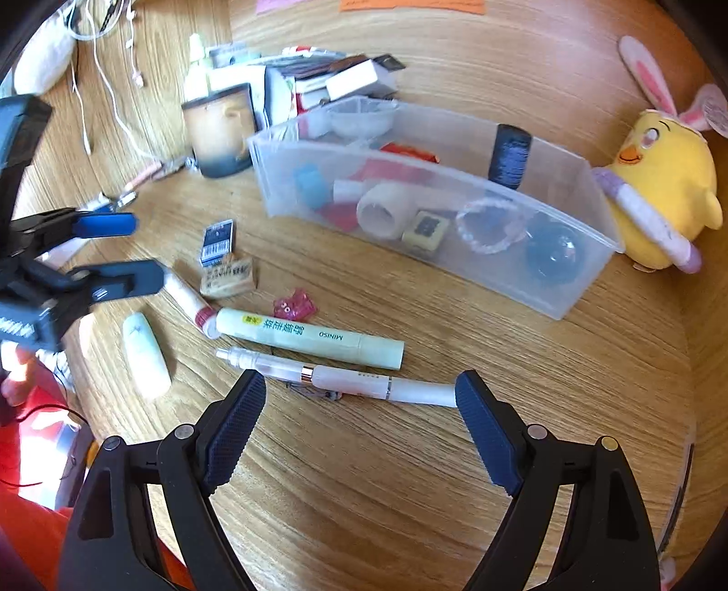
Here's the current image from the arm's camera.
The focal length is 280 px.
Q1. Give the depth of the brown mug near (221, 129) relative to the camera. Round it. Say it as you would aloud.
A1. Twenty-five centimetres.

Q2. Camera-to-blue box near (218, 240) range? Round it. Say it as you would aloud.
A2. Twenty-one centimetres.

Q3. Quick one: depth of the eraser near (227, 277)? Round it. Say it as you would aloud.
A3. Eighteen centimetres.

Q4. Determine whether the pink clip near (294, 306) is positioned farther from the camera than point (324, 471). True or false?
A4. True.

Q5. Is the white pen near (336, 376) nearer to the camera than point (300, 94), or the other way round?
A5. The white pen near (336, 376).

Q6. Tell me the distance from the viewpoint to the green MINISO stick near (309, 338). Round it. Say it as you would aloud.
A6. Fourteen centimetres.

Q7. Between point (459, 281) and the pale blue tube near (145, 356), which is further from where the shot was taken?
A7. Point (459, 281).

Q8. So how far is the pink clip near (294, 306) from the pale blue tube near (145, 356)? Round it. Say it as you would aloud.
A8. Ten centimetres.

